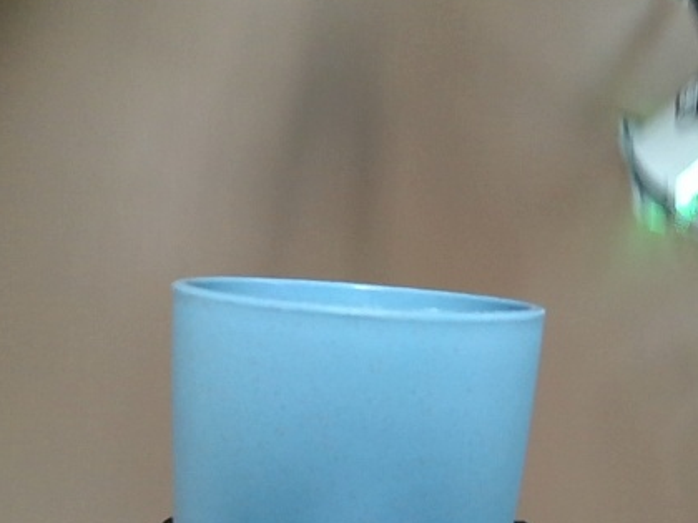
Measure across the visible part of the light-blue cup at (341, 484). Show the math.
Real span ≈ 7.0 cm
Edge pixels: (175, 484), (519, 484)
Span in the image = 519 − 175 = 344 px
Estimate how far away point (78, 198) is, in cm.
60.5
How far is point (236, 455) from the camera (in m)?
0.116
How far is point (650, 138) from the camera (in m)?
0.917
